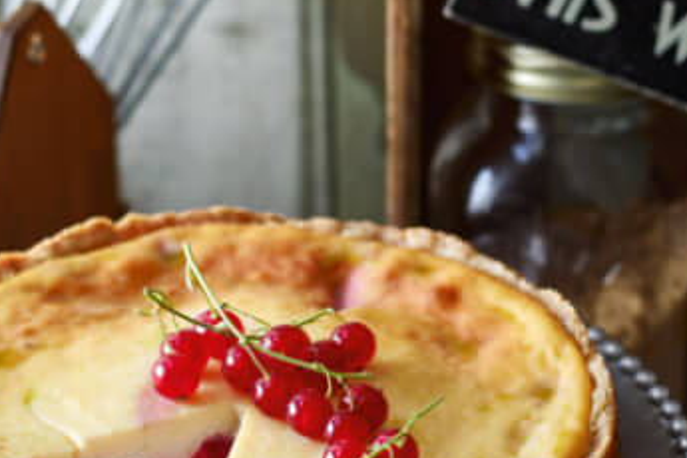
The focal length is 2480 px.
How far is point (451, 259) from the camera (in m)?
0.857
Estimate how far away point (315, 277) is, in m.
0.849
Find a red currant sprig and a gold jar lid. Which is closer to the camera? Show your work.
Red currant sprig: pixel (253, 349), depth ≈ 79.5 cm
Gold jar lid: pixel (540, 74), depth ≈ 94.9 cm
Comparison: 79.5 < 94.9
Answer: red currant sprig
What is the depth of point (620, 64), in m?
0.890
